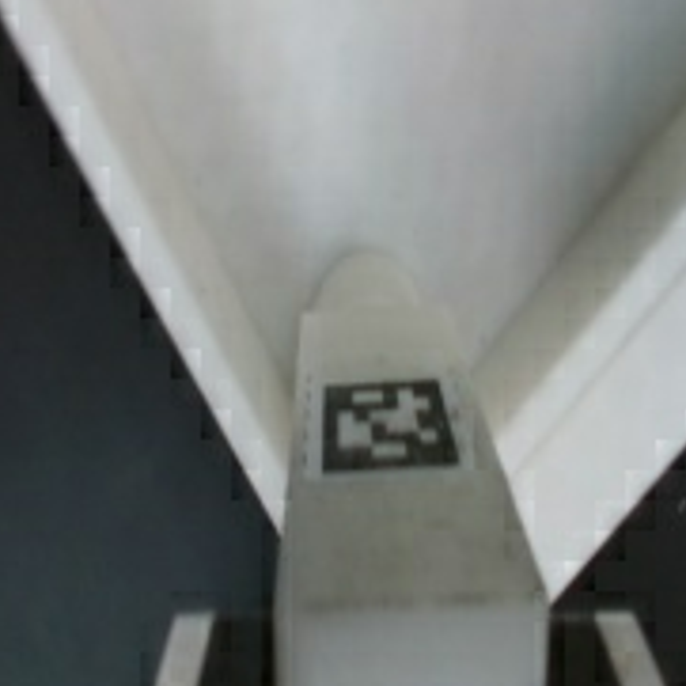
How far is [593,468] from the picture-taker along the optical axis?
0.440ft

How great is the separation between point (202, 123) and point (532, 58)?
81mm

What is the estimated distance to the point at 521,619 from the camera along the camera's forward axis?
6.3cm

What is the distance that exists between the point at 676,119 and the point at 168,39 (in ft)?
0.406

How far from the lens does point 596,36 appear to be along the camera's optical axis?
14.4 cm

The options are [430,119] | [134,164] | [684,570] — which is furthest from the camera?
[684,570]

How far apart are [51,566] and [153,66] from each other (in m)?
0.084

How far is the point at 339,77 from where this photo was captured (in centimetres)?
14.5

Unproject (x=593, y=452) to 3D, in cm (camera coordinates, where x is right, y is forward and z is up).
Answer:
(5.6, 13.3, -1.4)

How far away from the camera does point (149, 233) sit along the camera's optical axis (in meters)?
0.124

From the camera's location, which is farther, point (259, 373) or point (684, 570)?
point (684, 570)

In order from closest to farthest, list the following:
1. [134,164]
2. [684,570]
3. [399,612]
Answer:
1. [399,612]
2. [134,164]
3. [684,570]

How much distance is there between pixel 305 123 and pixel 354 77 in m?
0.014

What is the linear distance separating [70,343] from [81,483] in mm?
23

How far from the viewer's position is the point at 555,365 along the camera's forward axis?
0.428 feet

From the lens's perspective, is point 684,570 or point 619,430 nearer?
point 619,430

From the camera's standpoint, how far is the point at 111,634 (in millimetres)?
173

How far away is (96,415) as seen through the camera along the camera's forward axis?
16.1 cm

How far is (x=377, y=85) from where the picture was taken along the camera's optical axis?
5.73 inches

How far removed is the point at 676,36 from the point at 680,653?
102 millimetres

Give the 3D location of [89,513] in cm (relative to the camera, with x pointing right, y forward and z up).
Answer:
(-6.9, 16.6, -2.6)

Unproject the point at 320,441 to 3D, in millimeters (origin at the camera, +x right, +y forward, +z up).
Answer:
(-3, 81, -8)

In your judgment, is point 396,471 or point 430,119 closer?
point 396,471
